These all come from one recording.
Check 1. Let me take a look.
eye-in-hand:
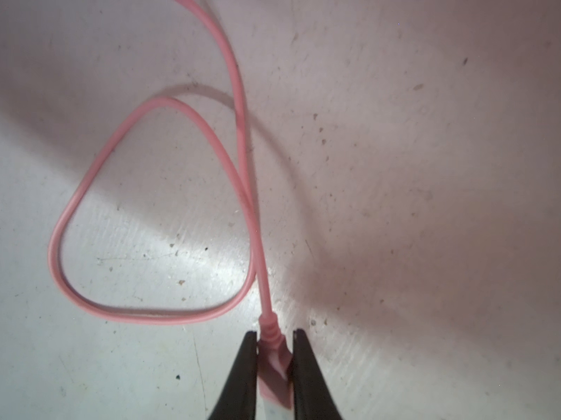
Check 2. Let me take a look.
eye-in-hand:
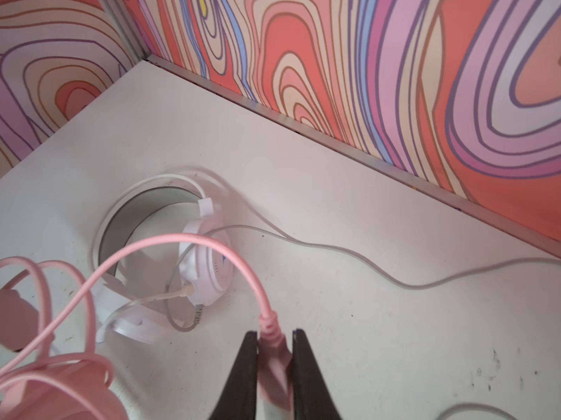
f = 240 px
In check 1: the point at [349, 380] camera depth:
12.2 cm
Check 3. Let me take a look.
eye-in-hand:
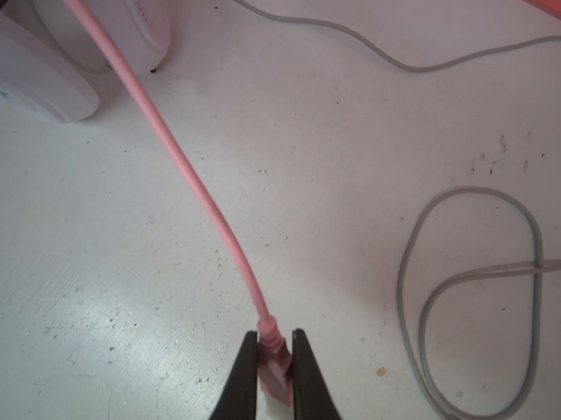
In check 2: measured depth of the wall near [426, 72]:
28.6 cm
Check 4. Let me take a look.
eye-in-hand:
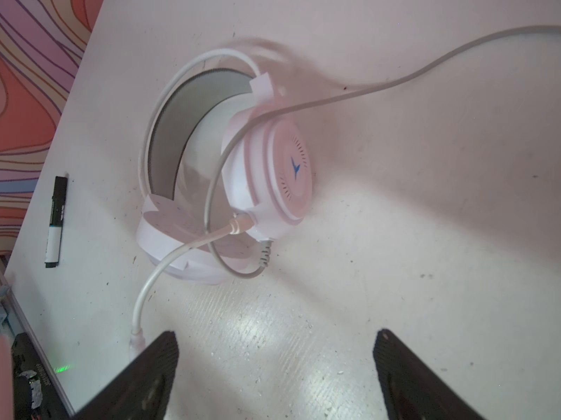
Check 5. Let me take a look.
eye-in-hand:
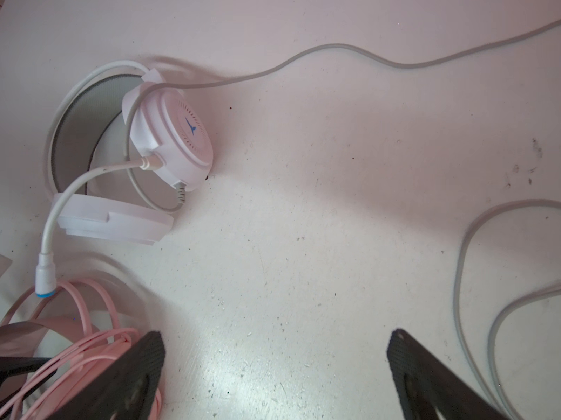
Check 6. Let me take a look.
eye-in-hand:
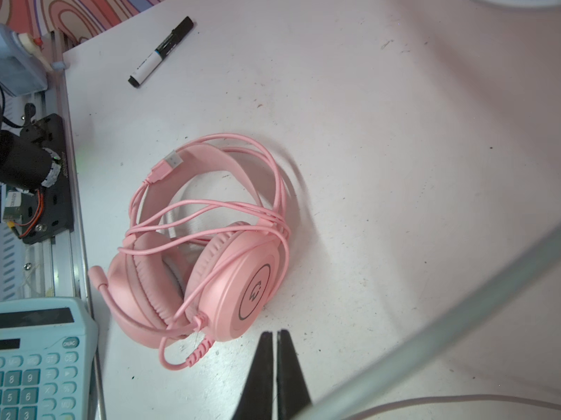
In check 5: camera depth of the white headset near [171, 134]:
20.3 cm
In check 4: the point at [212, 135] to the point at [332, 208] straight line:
17.0 cm
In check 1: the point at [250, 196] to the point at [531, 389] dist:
15.0 cm
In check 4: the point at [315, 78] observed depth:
24.1 cm
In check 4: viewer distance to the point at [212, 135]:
28.8 cm
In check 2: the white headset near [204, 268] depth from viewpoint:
25.0 cm
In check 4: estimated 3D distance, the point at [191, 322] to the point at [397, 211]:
24.4 cm
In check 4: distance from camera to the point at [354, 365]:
20.0 cm
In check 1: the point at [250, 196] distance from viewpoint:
11.9 cm
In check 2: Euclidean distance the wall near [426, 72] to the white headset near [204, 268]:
33.6 cm
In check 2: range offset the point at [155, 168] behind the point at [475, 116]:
13.5 cm
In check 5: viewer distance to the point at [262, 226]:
25.6 cm
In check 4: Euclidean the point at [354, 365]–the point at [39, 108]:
68.2 cm
